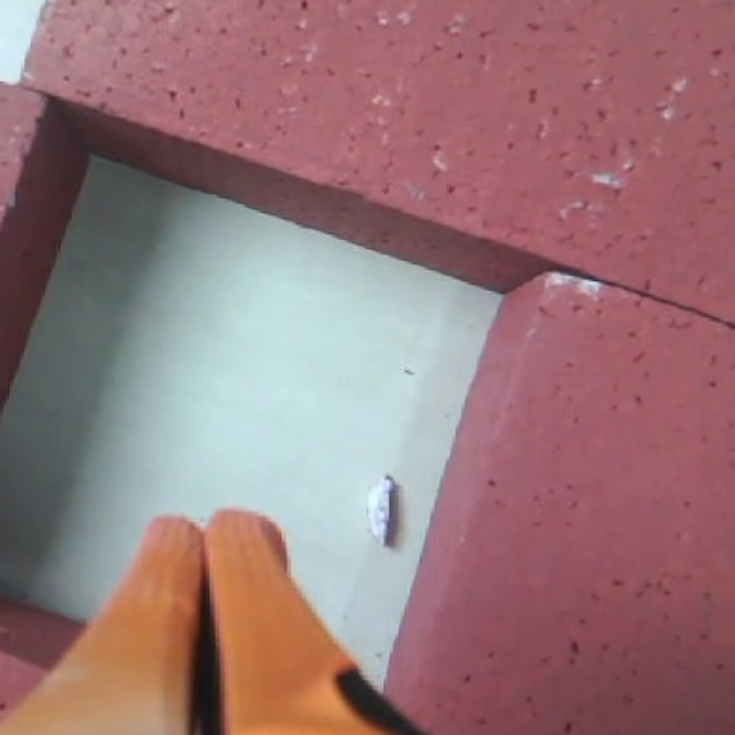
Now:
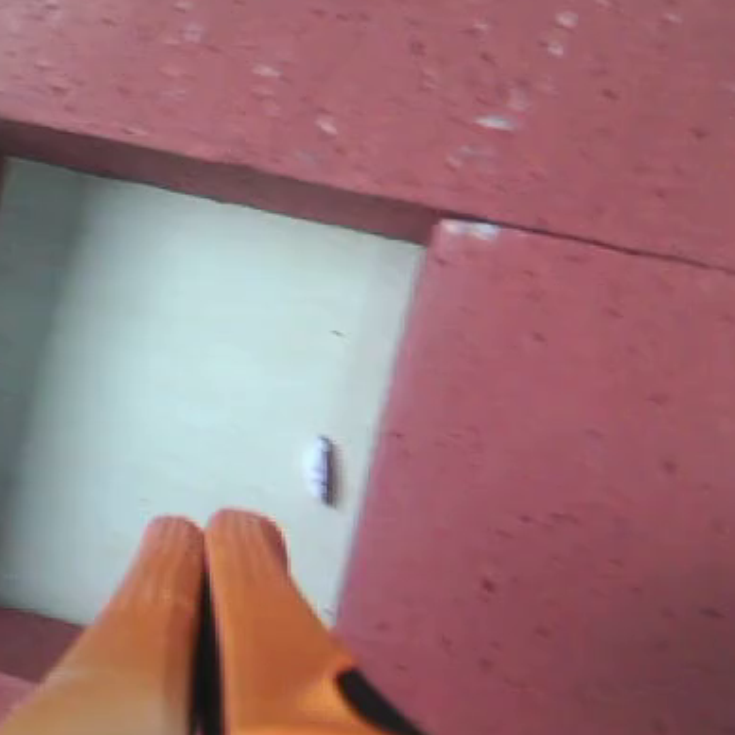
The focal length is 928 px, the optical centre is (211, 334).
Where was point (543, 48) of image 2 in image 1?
[655, 111]
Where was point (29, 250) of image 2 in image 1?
[104, 250]
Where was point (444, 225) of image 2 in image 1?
[550, 276]
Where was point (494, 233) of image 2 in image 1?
[598, 290]
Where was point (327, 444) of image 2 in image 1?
[392, 484]
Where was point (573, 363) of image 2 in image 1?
[665, 423]
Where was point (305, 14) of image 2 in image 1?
[429, 50]
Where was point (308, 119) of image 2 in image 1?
[421, 154]
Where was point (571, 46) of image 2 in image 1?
[682, 112]
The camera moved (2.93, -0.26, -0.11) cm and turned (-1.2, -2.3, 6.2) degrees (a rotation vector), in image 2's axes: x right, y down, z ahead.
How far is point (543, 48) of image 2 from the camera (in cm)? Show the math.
Same point in image 1: (655, 111)
Lens distortion: small
Corrected for the turn = (655, 111) rotated by (1.2, 2.3, -6.2) degrees = (676, 36)
Disparity in x = 676 - 543 = 133 px
Pixels from centre = 676 - 211 = 465 px
Depth = (focal length × move right - pixels from centre × move ahead) / disparity = (928 × 2.93 - 465 × (-0.11)) / 133 = (2719.04 - (-51.15)) / 133 = 2770.19 / 133 = 20.8 cm
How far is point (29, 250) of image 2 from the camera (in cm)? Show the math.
Same point in image 1: (104, 250)
Lens distortion: small
Corrected for the turn = (104, 250) rotated by (1.2, 2.3, -6.2) degrees = (132, 241)
Disparity in x = 132 - 29 = 103 px
Pixels from centre = 132 - 211 = -79 px
Depth = (focal length × move right - pixels from centre × move ahead) / disparity = (928 × 2.93 - (-79) × (-0.11)) / 103 = (2719.04 - 8.69) / 103 = 2710.35 / 103 = 26.3 cm
